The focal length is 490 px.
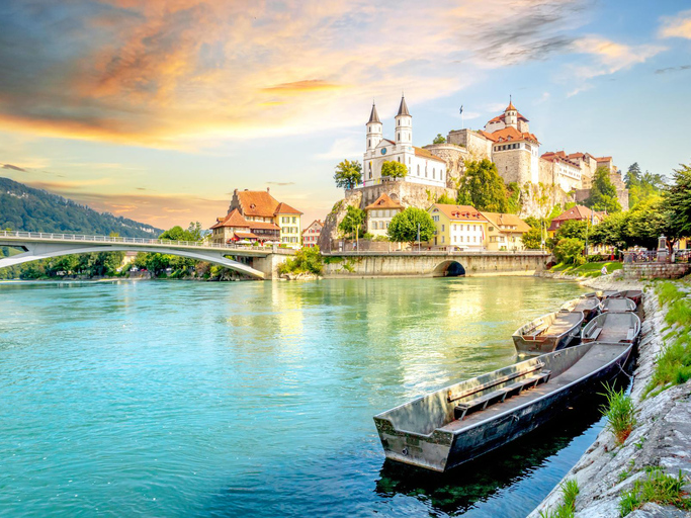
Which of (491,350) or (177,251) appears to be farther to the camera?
(177,251)

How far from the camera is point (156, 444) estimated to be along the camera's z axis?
488 inches

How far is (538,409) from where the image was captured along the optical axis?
11663 mm

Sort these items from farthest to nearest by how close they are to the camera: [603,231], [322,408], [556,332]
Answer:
[603,231] → [556,332] → [322,408]

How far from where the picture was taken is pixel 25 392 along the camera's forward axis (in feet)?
57.1

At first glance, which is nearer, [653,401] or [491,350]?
[653,401]

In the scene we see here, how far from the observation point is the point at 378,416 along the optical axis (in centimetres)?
1003

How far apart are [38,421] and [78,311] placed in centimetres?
3151

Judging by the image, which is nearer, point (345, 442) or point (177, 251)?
point (345, 442)

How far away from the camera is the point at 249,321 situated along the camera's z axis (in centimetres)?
3533

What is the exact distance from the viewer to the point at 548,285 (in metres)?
62.2

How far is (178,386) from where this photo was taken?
1783 centimetres

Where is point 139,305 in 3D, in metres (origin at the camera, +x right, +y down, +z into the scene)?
(-19.80, 4.43, 47.78)

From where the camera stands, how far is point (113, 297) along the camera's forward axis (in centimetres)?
5654

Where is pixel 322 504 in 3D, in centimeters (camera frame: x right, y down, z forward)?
(-43, 456, 920)

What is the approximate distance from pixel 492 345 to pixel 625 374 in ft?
26.5

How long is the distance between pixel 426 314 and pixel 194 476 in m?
27.9

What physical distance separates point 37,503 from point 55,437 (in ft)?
12.3

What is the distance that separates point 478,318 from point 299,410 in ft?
70.1

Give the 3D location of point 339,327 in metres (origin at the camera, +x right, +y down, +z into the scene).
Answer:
(-0.38, 4.36, 31.48)

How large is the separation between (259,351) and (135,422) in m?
10.1

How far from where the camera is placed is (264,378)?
18.7m

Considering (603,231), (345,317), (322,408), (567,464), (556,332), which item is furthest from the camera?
(603,231)
